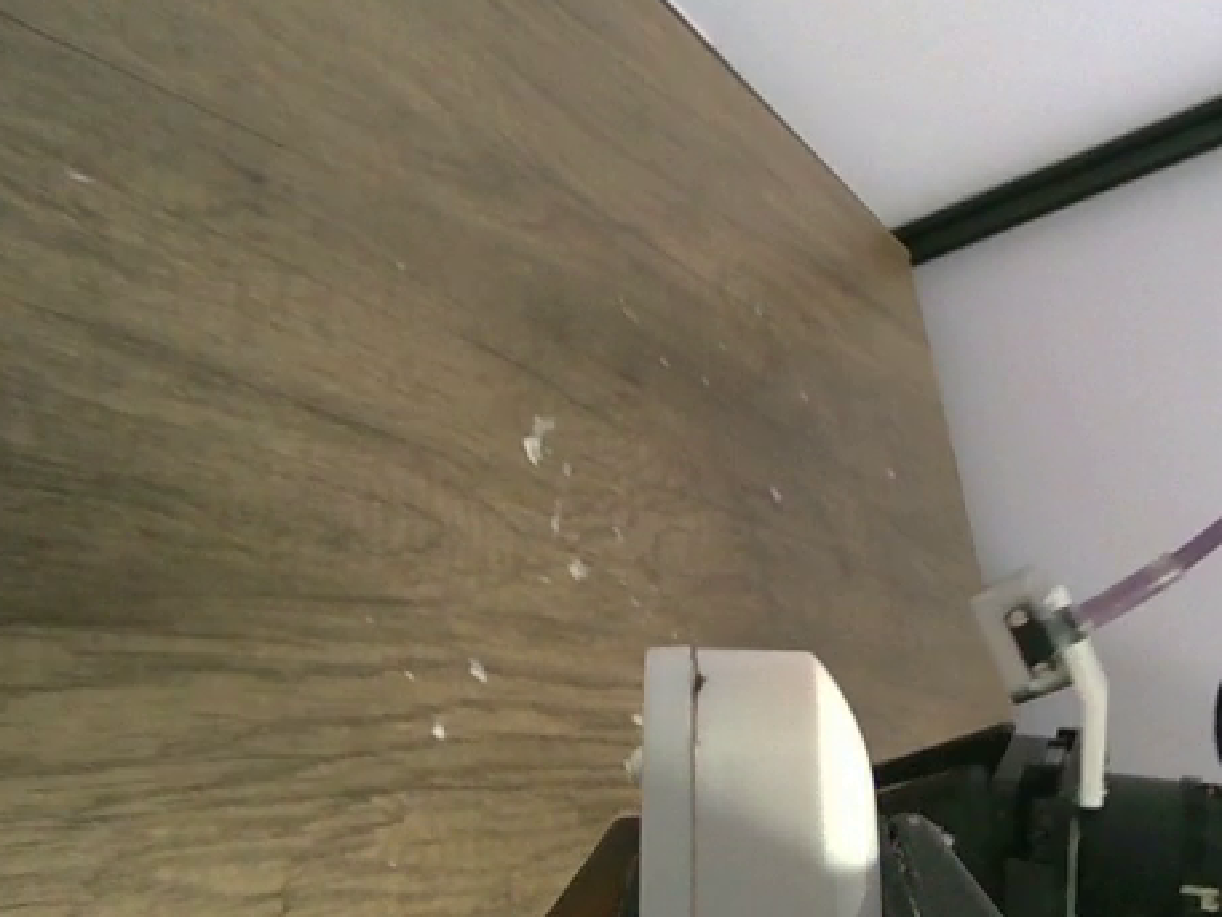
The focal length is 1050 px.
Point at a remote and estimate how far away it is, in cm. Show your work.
Location: (766, 838)
Endpoints: (640, 888), (878, 888)
Size in the image = 878 - 640 = 238 px
Physical size: about 1.7 cm
Depth = focal length * physical size / size in the image = 1050 * 1.7 / 238 = 7.5 cm
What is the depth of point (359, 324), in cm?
29.6
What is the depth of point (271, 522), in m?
0.252
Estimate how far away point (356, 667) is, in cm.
26.2
